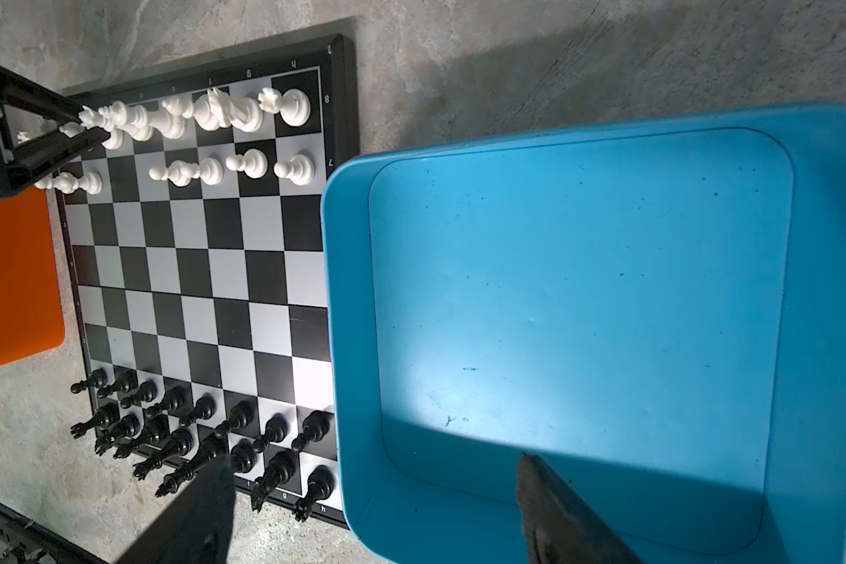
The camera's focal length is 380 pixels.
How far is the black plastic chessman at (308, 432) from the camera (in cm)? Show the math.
Real size ≈ 2.8 cm
Endpoints: (292, 449), (326, 415)
Apparent size = sqrt((326 - 292)^2 + (449 - 415)^2) = 48 px
Distance from the camera = focal length * real size / apparent size = 380 * 2.8 / 48 = 22.2 cm
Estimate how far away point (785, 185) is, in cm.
15.1
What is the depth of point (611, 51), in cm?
16.9
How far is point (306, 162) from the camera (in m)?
0.216
